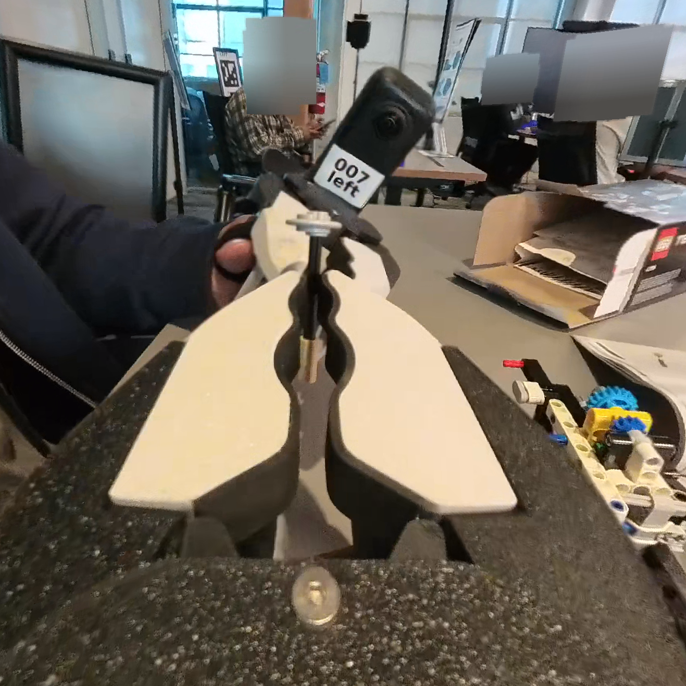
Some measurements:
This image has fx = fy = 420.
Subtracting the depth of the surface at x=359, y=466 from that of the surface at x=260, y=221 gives 111 mm.
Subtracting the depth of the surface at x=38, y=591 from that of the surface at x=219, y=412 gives 25 mm.
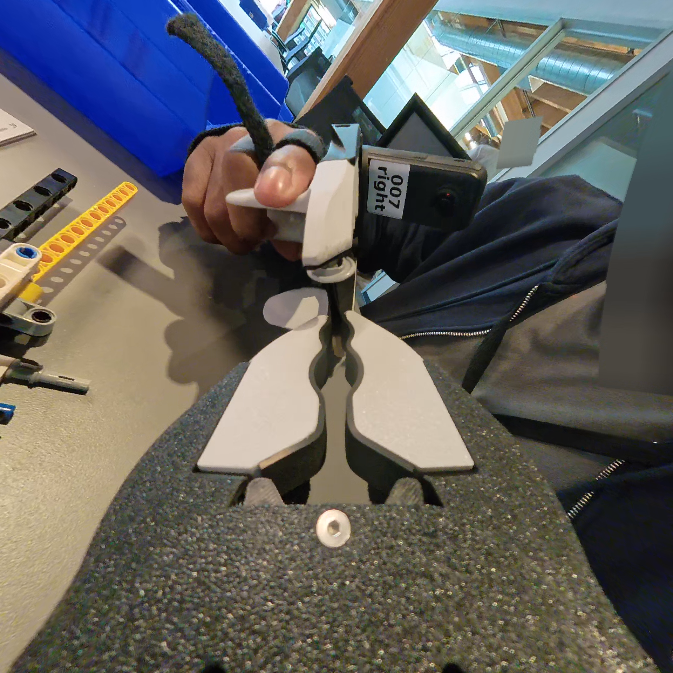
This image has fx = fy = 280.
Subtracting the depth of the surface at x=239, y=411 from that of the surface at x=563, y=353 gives 183 mm.
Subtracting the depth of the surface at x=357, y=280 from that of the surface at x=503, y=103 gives 1350 mm.
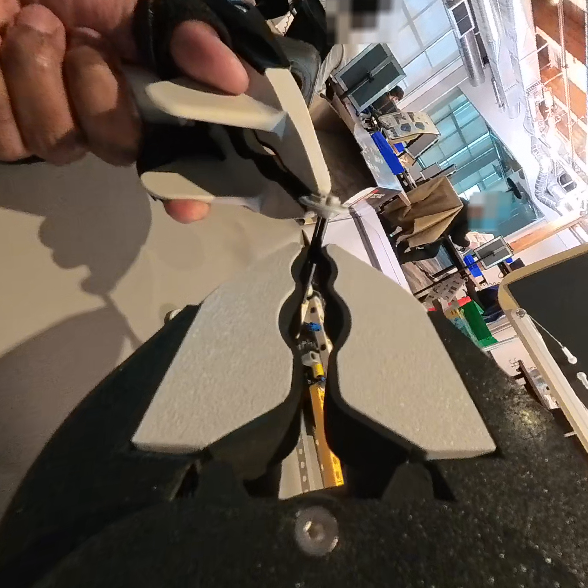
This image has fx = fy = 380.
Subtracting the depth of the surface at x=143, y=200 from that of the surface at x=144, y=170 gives -92 mm.
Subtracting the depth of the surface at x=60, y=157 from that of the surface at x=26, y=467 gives -29 mm.
